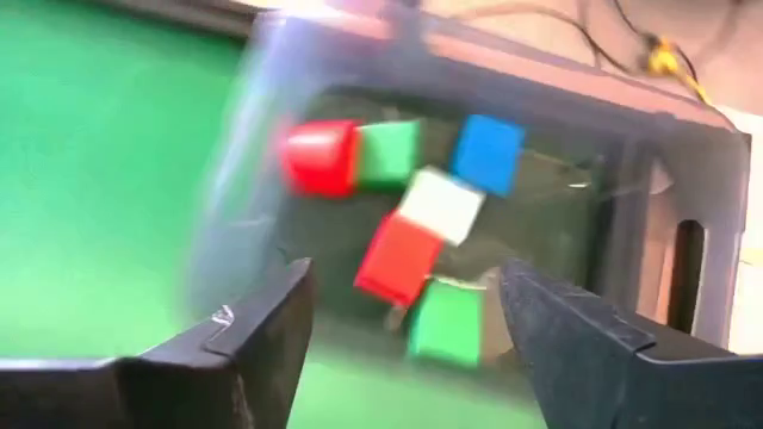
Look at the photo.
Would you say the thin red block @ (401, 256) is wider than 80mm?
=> no
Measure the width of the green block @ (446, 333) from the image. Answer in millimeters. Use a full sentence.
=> Side to side, the width of the green block @ (446, 333) is about 35mm.
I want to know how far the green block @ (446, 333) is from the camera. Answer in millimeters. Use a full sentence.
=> The green block @ (446, 333) appears at a camera distance of 196mm.
